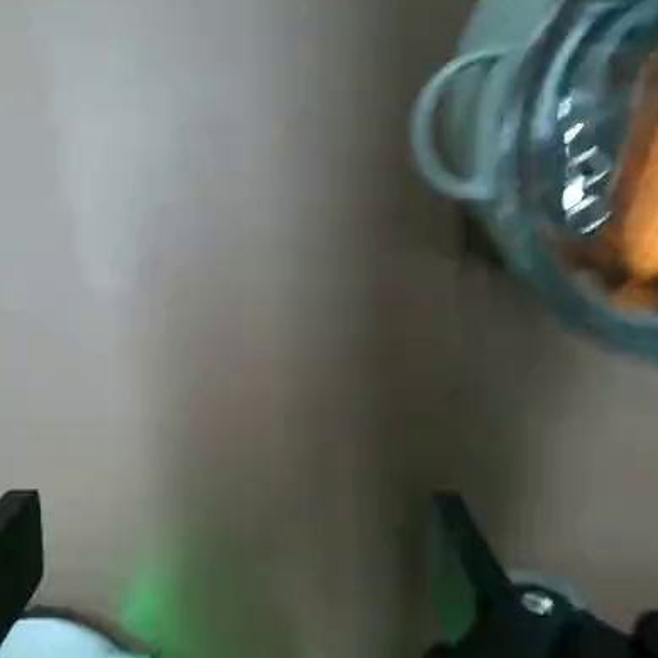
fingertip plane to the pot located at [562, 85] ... 16 centimetres
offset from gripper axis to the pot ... right: 14 centimetres and up: 12 centimetres
